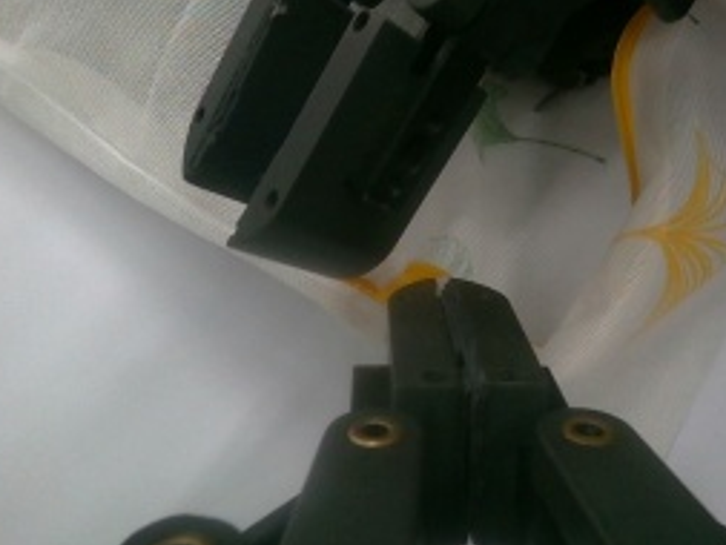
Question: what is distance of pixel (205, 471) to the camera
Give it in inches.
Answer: 5.6

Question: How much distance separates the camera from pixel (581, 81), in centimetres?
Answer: 21.7

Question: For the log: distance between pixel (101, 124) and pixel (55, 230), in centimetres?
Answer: 3.6

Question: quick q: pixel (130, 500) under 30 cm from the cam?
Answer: yes

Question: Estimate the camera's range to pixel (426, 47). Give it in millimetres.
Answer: 107

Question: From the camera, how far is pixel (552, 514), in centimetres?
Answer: 6.5

